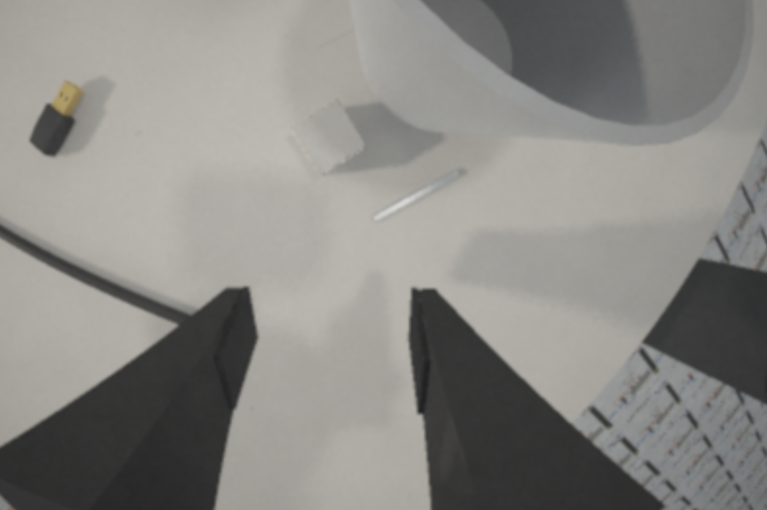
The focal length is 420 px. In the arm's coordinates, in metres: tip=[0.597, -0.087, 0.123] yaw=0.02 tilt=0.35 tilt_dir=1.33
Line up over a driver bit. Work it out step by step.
Driver bit: pixel (413, 195)
Spot straight below the gripper: (329, 278)
Offset right in the image ≈ 0.032 m
Offset up in the image ≈ 0.031 m
Image right, in the arm's axes = (cos(yaw), sin(yaw)) = (cos(0.02), sin(0.02)) = (1.000, 0.020)
Image up, in the arm's axes = (-sin(yaw), cos(yaw)) = (-0.020, 1.000)
Move = offset right × image right + offset up × image up = 0.032 × (1.000, 0.020) + 0.031 × (-0.020, 1.000) = (0.031, 0.032) m
Target = tip + move = (0.597, -0.087) + (0.031, 0.032) = (0.628, -0.055) m
Distance to move = √(0.031² + 0.032²) = 0.045 m
Lined up before the move (within 0.02 m)? 0.045 ≥ 0.02, so no
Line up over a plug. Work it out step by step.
Plug: pixel (55, 121)
Spot straight below the gripper: (329, 278)
Offset right in the image ≈ -0.110 m
Offset up in the image ≈ 0.061 m
Image right, in the arm's axes = (cos(yaw), sin(yaw)) = (cos(0.02), sin(0.02)) = (1.000, 0.020)
Image up, in the arm's axes = (-sin(yaw), cos(yaw)) = (-0.020, 1.000)
Move = offset right × image right + offset up × image up = -0.110 × (1.000, 0.020) + 0.061 × (-0.020, 1.000) = (-0.111, 0.059) m
Target = tip + move = (0.597, -0.087) + (-0.111, 0.059) = (0.486, -0.028) m
Distance to move = √((-0.111)² + 0.059²) = 0.126 m
Lined up before the move (within 0.02 m)? 0.126 ≥ 0.02, so no
